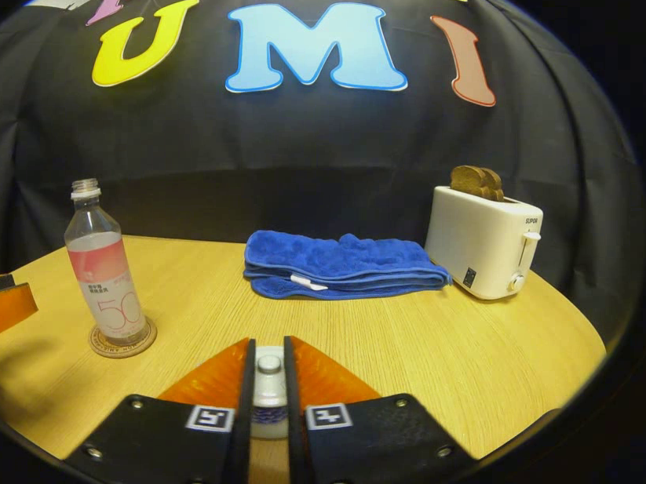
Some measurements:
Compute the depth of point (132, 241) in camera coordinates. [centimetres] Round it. approximately 52 cm
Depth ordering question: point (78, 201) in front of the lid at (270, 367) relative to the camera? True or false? false
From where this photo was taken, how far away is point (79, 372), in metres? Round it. approximately 0.13 m
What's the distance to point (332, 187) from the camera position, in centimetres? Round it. approximately 51 cm
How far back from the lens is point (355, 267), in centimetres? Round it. approximately 40 cm
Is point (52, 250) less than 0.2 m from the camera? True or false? false
